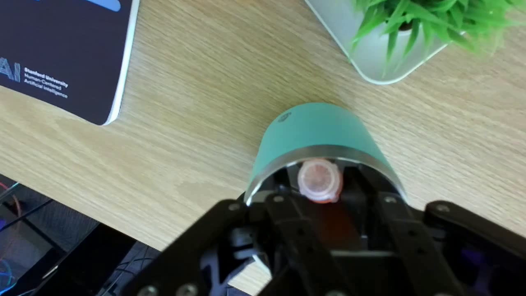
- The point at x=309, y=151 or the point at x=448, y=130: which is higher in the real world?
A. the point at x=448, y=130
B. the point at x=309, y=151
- B
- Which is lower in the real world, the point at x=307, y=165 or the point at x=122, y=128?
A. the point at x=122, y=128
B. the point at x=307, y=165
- A
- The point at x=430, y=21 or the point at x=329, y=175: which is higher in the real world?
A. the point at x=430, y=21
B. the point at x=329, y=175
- B
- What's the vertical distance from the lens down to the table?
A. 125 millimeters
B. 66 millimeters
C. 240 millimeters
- C
